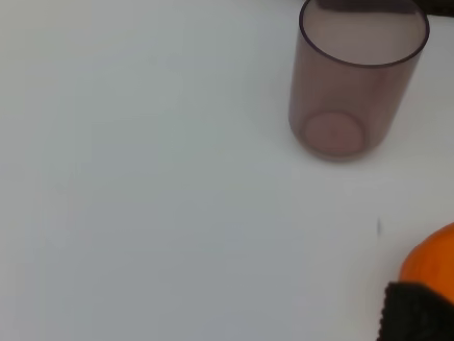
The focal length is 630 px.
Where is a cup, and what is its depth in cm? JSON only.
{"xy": [362, 35], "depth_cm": 36.6}
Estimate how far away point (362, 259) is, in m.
0.354
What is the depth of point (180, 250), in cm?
36.4
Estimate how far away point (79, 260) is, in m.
0.362
